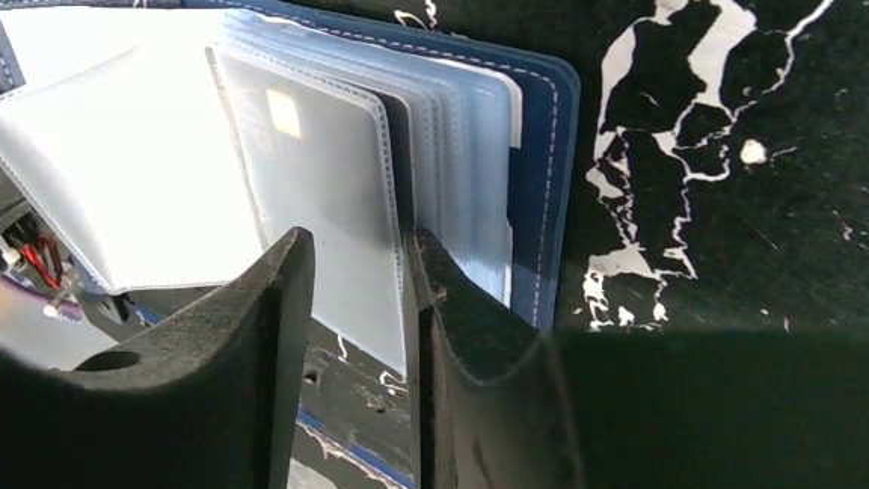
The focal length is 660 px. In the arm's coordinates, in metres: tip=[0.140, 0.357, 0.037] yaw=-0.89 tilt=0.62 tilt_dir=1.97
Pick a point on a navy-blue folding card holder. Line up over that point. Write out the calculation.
Navy-blue folding card holder: at (543, 74)
Going straight down, the gripper lands at: (373, 218)
Gap right in the image ≈ 0.030 m
Gap up in the image ≈ 0.045 m
Image right, in the arm's axes = (cos(yaw), sin(yaw)) = (cos(-0.89), sin(-0.89)) = (0.629, -0.777)
Image up, in the arm's axes = (-sin(yaw), cos(yaw)) = (0.777, 0.629)
Move = gap right · image right + gap up · image up = 0.030 · (0.629, -0.777) + 0.045 · (0.777, 0.629) = (0.054, 0.005) m
Target = tip + move = (0.140, 0.357) + (0.054, 0.005) = (0.194, 0.362) m
Length of the move = √(0.054² + 0.005²) = 0.054 m
Lined up before the move (within 0.02 m)? 0.054 ≥ 0.02, so no
